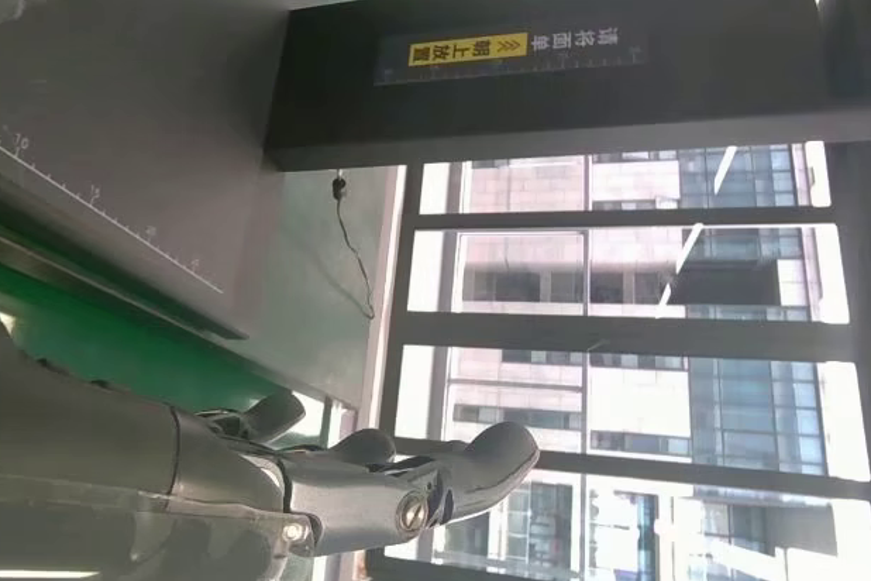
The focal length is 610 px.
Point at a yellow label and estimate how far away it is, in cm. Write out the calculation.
Position in the image: (484, 48)
Opposite edges: (410, 55), (527, 44)
Apparent size = √((527 - 410)² + (55 - 44)²) = 118 px
True size ≈ 9.1 cm
Distance = focal length · true size / apparent size = 610 · 9.1 / 118 = 47.0 cm
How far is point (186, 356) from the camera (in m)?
0.506
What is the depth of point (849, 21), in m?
0.379
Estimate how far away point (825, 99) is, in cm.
37.0
